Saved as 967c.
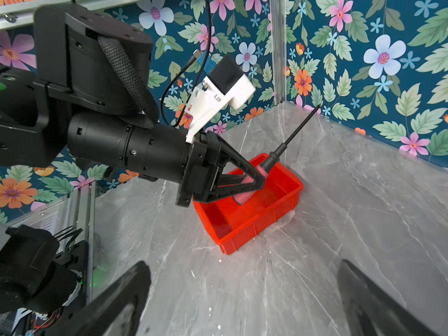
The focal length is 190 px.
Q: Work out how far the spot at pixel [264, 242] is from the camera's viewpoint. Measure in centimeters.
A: 35.8 cm.
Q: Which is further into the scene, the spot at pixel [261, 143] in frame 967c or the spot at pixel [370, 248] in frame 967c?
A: The spot at pixel [261, 143] in frame 967c.
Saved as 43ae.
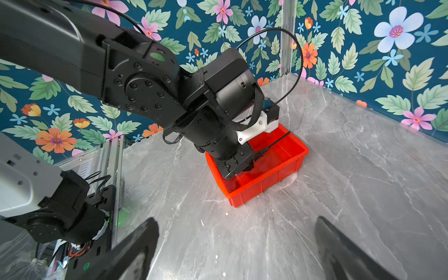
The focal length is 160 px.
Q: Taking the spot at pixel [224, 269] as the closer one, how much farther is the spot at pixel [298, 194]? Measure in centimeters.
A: 6.5 cm.
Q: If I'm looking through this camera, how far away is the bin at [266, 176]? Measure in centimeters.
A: 30.3 cm.
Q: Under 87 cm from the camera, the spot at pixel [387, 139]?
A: Yes.
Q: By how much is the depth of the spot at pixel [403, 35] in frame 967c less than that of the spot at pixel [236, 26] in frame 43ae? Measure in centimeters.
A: 19.0 cm.
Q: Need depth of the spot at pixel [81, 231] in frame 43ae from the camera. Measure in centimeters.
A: 29.8 cm.
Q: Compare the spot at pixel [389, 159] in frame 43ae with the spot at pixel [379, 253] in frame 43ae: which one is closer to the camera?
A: The spot at pixel [379, 253] in frame 43ae.
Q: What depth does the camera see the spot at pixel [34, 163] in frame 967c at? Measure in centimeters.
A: 17.3 cm.
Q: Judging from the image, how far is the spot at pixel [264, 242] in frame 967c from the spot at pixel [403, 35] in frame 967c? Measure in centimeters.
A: 48.8 cm.
